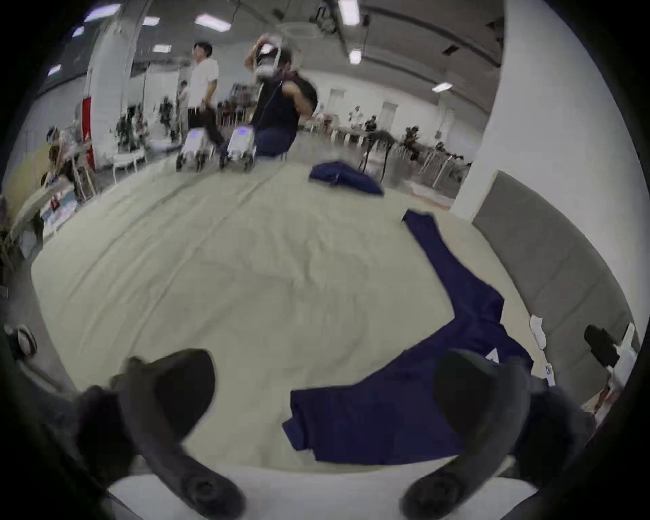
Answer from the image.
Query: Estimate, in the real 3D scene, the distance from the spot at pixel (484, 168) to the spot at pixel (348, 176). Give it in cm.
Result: About 108.7 cm
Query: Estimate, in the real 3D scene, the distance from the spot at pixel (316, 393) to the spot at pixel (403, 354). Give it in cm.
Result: About 15.8 cm
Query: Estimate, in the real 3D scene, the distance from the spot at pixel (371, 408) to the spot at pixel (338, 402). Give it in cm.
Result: About 4.6 cm
